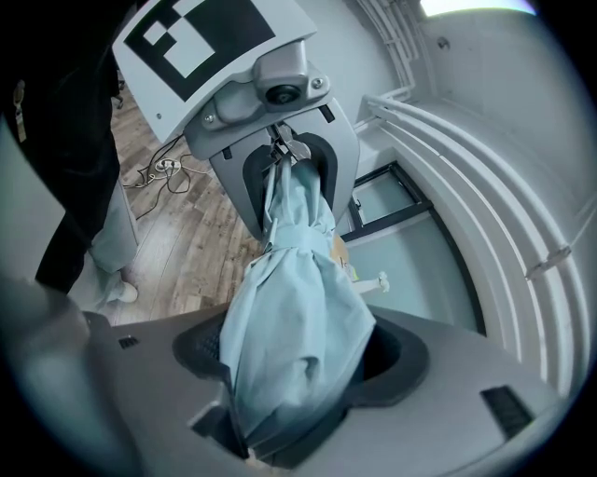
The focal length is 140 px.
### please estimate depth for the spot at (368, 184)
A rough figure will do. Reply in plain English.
Somewhere near 198 cm.

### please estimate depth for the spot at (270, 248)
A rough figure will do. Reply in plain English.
Somewhere near 10 cm.

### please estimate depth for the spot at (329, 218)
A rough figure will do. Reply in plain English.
Somewhere near 12 cm.

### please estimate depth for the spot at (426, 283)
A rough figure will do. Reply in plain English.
Somewhere near 104 cm.

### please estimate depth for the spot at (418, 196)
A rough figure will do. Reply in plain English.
Somewhere near 134 cm.

